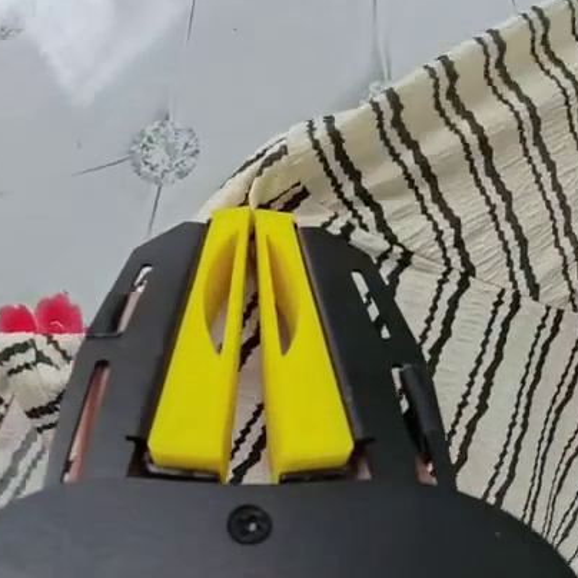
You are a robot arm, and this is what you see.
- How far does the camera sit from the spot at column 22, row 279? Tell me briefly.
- The camera is 17.8 cm from the spot at column 22, row 279.
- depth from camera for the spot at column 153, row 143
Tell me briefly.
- It's 19.1 cm away.
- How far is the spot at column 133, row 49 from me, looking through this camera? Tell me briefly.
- Roughly 19.3 cm.
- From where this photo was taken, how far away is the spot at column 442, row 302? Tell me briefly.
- That's 19.4 cm.
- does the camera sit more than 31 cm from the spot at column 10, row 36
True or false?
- false
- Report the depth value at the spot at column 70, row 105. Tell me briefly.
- Depth: 18.6 cm.
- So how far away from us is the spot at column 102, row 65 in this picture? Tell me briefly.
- Its depth is about 19.0 cm.
